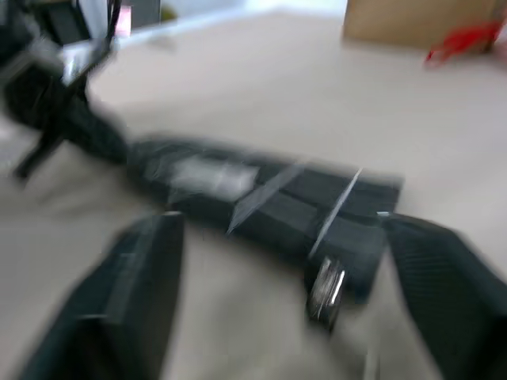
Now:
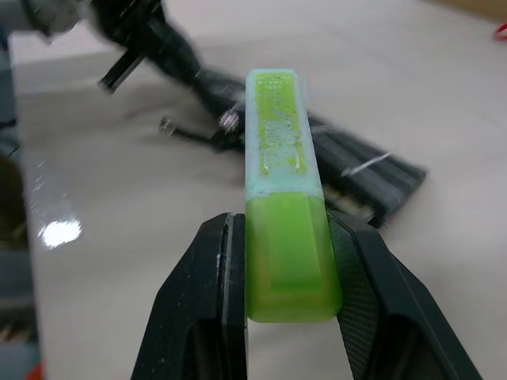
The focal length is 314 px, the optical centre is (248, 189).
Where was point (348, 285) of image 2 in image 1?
on the gripper
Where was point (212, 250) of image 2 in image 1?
on the gripper
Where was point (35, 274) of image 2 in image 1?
out of view
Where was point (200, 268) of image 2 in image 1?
on the gripper
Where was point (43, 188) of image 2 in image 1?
out of view
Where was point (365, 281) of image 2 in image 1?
on the gripper
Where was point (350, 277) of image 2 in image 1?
on the gripper
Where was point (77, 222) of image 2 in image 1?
out of view
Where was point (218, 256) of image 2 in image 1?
on the gripper
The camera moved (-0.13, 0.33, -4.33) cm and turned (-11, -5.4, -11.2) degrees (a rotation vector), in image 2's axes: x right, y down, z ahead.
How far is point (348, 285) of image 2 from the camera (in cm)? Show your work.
Match in image 1: it moves with the camera, so can't triangulate
Depth by eye ≈ 7.2 cm
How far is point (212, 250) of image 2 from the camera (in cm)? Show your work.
Match in image 1: it moves with the camera, so can't triangulate
Depth by eye ≈ 7.2 cm
